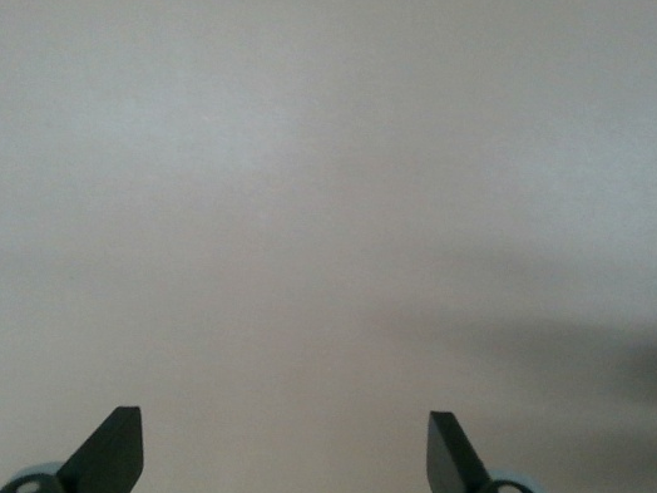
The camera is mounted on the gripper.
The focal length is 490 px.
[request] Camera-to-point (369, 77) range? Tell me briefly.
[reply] From the lens, point (369, 77) is about 580 mm away.
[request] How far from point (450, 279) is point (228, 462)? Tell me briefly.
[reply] The direct distance between point (228, 462) and point (450, 279) works out to 381 mm.
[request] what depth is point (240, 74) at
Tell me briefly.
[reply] Seen from the camera, point (240, 74) lies at a depth of 587 mm.
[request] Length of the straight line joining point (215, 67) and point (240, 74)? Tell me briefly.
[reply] The straight-line distance between point (215, 67) and point (240, 74) is 32 mm.
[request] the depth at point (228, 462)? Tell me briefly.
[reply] The depth of point (228, 462) is 643 mm.
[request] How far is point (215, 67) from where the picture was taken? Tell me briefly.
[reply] Point (215, 67) is at a depth of 588 mm.
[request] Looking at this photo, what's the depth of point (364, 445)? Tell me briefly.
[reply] In this image, the depth of point (364, 445) is roughly 631 mm.
